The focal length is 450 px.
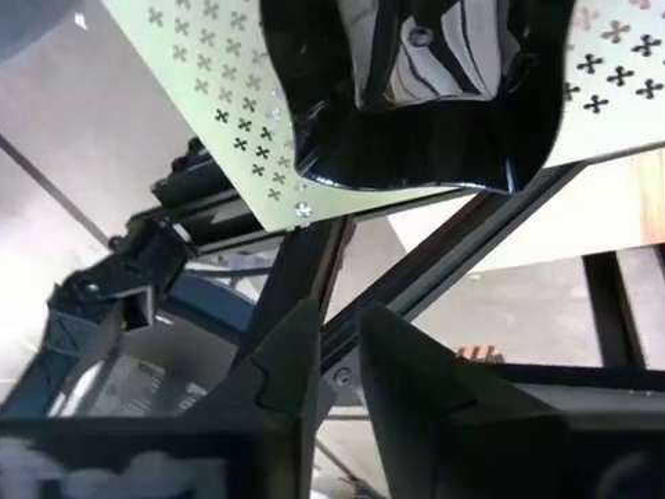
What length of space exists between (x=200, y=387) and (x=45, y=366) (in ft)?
4.240

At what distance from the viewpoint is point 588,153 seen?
0.184 m

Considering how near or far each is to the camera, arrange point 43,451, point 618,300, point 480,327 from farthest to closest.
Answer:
1. point 480,327
2. point 618,300
3. point 43,451

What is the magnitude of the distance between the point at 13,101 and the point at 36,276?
1.254 m

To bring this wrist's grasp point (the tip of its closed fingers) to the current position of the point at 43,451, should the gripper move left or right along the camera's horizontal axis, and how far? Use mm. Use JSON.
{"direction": "left", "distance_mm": 26}

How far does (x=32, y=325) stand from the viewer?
2.972m

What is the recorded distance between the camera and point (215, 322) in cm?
131.6

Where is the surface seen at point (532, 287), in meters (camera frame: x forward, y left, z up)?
(1.716, -0.738, -0.141)

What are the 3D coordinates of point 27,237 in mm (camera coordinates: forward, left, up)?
(2209, 1563, 60)

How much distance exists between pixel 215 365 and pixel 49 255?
1.405 metres

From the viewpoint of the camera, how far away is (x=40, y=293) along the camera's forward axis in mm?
2614

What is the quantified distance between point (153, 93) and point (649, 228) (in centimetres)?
143.4

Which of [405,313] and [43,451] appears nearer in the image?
[43,451]

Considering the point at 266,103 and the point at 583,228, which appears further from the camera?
the point at 583,228

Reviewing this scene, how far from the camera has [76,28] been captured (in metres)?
1.323

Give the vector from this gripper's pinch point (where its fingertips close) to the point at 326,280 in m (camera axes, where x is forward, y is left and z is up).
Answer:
(0.162, 0.008, -0.001)

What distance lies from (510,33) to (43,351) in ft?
1.416

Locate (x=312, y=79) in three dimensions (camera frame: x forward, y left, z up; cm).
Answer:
(14.6, 0.7, 5.5)

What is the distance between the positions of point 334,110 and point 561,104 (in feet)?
0.219

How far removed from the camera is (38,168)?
5.945 feet

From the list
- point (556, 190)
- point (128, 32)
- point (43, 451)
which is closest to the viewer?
point (43, 451)

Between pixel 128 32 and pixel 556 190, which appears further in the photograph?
pixel 556 190

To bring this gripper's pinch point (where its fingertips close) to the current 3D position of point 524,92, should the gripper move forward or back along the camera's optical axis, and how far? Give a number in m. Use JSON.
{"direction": "forward", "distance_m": 0.022}

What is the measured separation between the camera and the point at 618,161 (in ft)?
1.128

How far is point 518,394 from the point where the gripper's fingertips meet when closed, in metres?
0.048

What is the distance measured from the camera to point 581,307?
1.730 m

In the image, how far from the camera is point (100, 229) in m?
2.008
